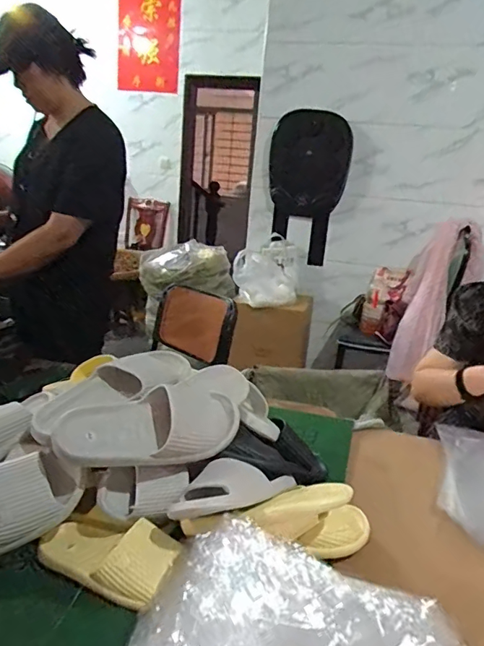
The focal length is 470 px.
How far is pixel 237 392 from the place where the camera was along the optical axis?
0.837 m

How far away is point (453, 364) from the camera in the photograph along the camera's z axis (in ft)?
3.737

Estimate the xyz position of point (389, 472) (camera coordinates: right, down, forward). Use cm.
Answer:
(28.8, 29.4, 93.0)

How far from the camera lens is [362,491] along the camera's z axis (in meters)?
0.863

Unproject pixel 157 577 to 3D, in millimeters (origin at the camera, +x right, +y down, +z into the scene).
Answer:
(-111, 335, 624)

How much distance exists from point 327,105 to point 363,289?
947 mm

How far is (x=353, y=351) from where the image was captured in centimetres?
233.3

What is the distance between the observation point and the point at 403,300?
236.0 cm

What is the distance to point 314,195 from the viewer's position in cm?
259.5

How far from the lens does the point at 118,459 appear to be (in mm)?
658

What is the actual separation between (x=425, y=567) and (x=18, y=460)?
2.025ft

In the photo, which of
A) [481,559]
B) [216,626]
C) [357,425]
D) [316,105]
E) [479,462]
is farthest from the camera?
[316,105]

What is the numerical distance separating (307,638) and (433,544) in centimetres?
32.7

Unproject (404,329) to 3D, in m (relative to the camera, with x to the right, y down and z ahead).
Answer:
(0.783, 0.030, 2.289)

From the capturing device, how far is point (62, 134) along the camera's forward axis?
1348 millimetres

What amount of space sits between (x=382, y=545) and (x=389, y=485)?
6.27 inches

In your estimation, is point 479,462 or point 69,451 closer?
point 69,451

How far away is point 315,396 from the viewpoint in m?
1.344

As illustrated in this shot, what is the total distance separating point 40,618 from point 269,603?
0.290m

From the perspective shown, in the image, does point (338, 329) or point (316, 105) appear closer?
point (316, 105)

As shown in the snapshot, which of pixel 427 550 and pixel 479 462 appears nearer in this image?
pixel 427 550

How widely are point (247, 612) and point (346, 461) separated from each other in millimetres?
505

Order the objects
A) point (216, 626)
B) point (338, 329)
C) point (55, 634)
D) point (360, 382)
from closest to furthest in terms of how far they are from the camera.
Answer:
1. point (216, 626)
2. point (55, 634)
3. point (360, 382)
4. point (338, 329)
